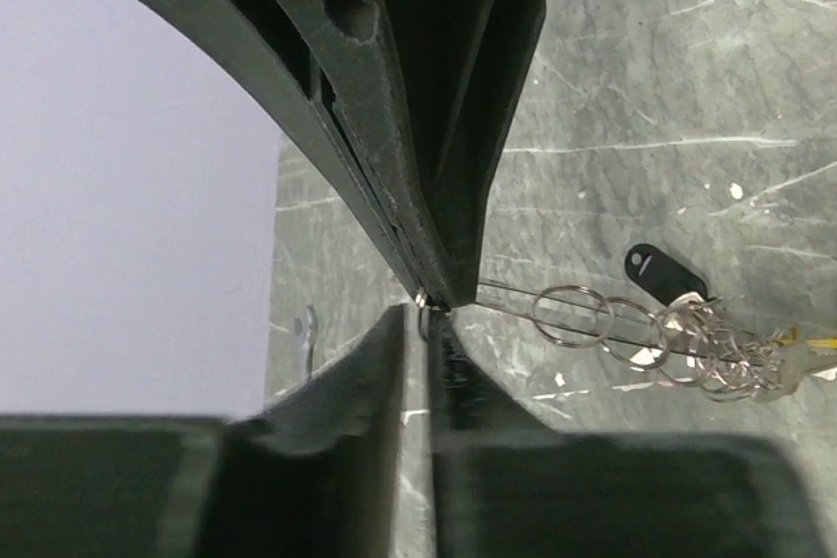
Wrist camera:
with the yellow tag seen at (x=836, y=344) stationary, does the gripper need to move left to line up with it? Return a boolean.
False
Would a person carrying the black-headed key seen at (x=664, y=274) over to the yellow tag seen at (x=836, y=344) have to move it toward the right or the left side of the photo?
Right
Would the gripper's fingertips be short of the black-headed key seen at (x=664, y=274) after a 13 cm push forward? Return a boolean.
False
